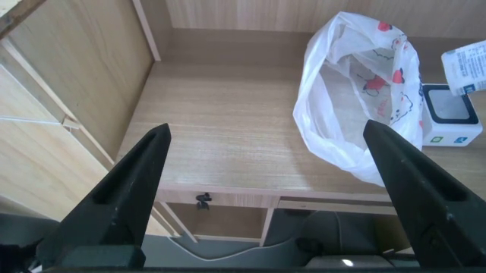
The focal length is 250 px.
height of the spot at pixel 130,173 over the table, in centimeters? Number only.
32.4

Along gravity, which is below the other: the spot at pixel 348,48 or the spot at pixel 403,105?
spot at pixel 348,48

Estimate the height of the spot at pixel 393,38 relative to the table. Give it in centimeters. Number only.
11.3

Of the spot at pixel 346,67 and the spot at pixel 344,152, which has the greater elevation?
spot at pixel 344,152

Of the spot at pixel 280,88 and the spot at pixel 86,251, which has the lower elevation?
spot at pixel 280,88

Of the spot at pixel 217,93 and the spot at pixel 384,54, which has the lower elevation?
spot at pixel 217,93

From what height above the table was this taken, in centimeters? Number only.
40.8

